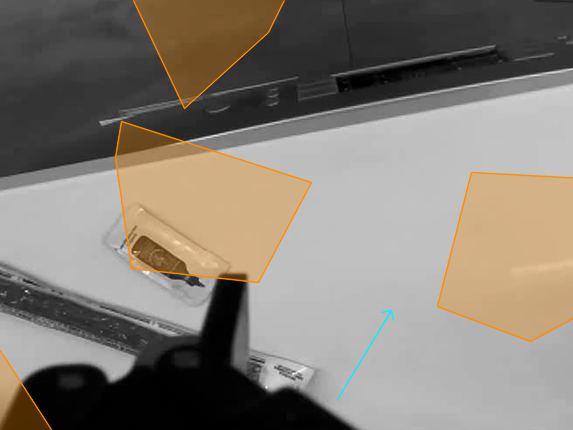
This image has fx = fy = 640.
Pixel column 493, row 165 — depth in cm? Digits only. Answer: 39.1
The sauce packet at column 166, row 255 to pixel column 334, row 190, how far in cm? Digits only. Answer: 11.4
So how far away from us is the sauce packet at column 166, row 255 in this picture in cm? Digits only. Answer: 40.7
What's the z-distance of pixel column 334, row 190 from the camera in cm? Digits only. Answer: 39.8
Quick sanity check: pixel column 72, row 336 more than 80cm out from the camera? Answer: no
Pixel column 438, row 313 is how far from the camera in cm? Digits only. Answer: 42.4
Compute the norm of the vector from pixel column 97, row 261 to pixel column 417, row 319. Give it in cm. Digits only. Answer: 21.4
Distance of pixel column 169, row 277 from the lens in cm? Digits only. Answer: 41.3
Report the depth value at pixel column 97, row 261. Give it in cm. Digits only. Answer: 41.5
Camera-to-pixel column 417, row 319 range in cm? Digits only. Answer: 42.6
